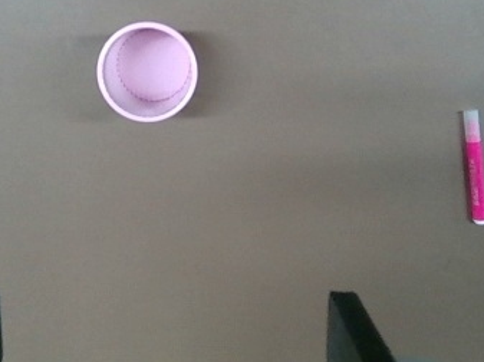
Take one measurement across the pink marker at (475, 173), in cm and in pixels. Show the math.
Physical size ~ 12.9 cm
Endpoints: (469, 111), (480, 224)
Apparent size = sqrt((480 - 469)**2 + (224 - 111)**2) = 114 px
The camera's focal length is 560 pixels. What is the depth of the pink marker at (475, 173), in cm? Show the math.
Distance = focal length * physical size / apparent size = 560 * 12.9 / 114 = 63.4 cm
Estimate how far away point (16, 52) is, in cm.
59.2
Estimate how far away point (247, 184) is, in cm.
62.1
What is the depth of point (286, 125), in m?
0.611
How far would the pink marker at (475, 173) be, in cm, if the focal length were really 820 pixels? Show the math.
Distance = focal length * physical size / apparent size = 820 * 12.9 / 114 = 92.8 cm
